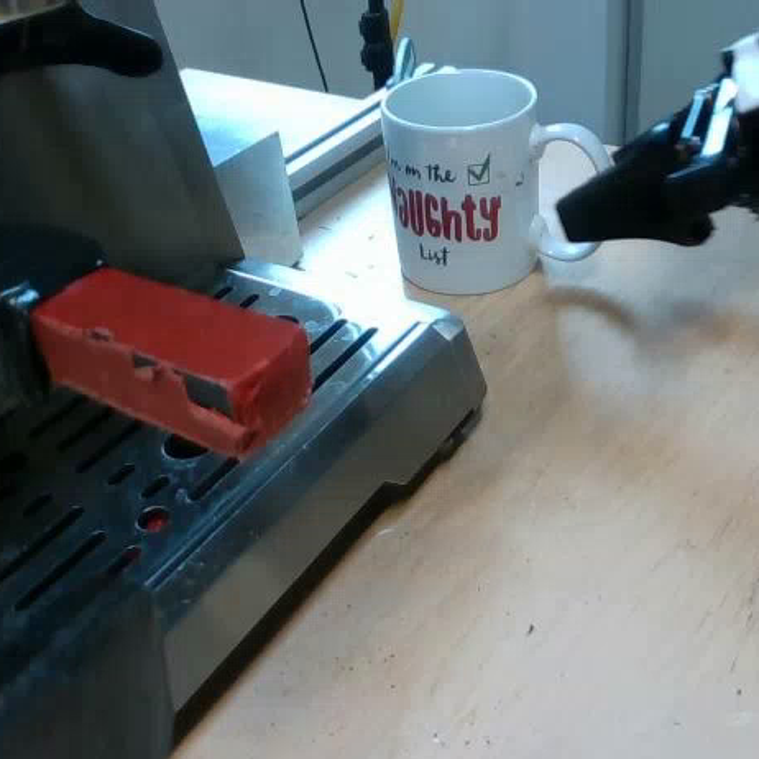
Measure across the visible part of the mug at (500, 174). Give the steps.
Real span ≈ 11.6 cm
Opposite edges: (487, 71), (514, 283)
Span in pixels = √((514 − 487)² + (283 − 71)²) = 214 px
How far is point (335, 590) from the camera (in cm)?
38.0
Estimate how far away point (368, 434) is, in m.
0.378
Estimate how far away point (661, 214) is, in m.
0.450
